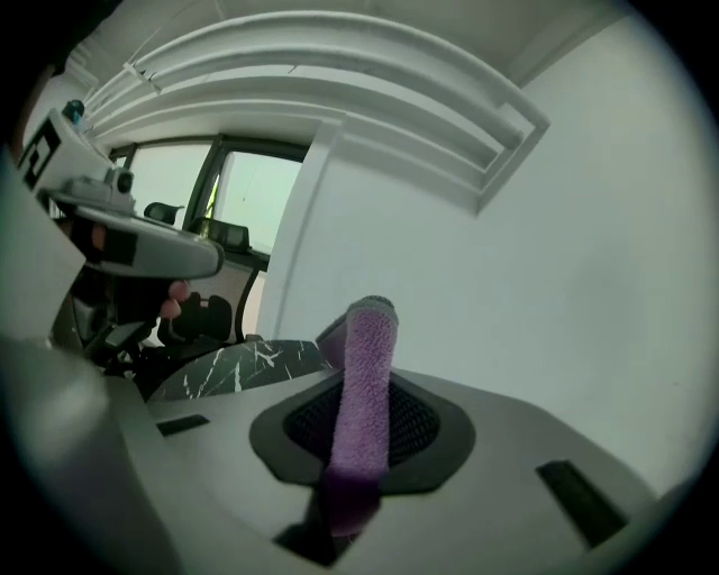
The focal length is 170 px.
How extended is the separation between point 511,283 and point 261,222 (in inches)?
58.74

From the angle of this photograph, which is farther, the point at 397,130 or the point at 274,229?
the point at 274,229

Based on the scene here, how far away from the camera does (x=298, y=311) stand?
0.888 metres

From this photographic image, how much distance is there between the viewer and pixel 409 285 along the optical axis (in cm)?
93.1

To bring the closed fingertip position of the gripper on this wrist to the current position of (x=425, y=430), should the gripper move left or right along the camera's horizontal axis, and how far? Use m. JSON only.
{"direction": "right", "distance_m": 0.033}

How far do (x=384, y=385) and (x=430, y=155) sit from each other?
1.186 m

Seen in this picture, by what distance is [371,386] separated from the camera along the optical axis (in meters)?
0.080

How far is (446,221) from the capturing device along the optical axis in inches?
35.52

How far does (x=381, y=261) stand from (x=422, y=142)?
78.5 cm

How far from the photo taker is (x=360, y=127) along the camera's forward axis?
30.04 inches

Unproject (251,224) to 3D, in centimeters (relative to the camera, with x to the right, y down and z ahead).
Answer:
(-80.4, -44.4, 104.7)

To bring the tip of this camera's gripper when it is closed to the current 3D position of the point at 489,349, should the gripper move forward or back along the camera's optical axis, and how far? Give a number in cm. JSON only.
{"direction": "forward", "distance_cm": 50.5}

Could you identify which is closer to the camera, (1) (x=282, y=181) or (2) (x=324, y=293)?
(2) (x=324, y=293)

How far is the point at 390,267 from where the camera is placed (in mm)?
909

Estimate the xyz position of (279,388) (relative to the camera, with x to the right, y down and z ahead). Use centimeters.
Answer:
(-4.1, 4.9, 7.0)

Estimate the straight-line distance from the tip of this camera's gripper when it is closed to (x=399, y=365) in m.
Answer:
1.011

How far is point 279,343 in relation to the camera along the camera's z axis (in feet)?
1.915

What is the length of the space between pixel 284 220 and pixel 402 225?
616 millimetres

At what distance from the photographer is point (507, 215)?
0.666 metres

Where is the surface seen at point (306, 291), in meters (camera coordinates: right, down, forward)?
(-0.306, 0.029, 0.879)

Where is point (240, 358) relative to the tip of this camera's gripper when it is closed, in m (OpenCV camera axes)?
(-0.361, 0.166, 0.317)

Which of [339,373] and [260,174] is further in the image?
[260,174]

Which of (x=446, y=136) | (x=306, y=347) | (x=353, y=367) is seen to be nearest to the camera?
(x=353, y=367)

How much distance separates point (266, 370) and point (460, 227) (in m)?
1.158

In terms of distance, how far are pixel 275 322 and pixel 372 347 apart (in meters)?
0.931

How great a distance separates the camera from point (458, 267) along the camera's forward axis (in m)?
0.944

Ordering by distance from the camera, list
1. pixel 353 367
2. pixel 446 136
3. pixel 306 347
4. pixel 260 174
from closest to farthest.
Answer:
pixel 353 367
pixel 306 347
pixel 446 136
pixel 260 174
